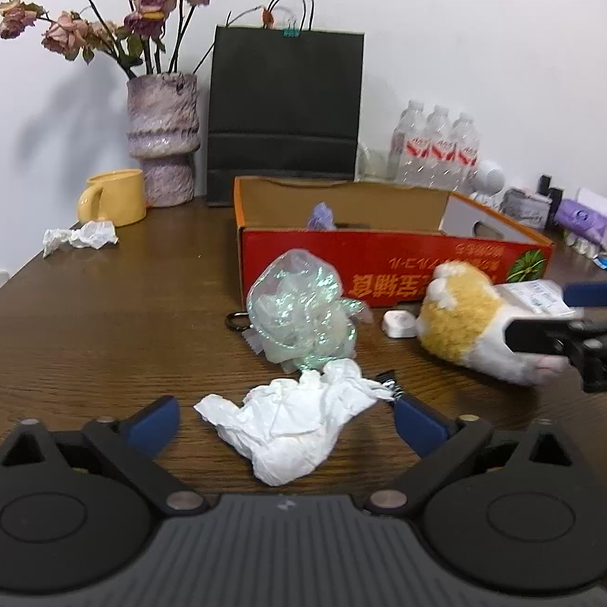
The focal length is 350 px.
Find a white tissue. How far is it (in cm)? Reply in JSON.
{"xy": [288, 424], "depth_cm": 14.9}
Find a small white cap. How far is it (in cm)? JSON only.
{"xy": [399, 323], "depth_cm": 26.0}
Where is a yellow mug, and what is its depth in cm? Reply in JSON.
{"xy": [114, 194], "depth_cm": 44.7}
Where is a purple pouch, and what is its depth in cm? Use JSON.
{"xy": [581, 220], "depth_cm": 53.5}
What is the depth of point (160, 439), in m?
0.118
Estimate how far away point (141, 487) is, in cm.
6.2
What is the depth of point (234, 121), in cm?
50.5
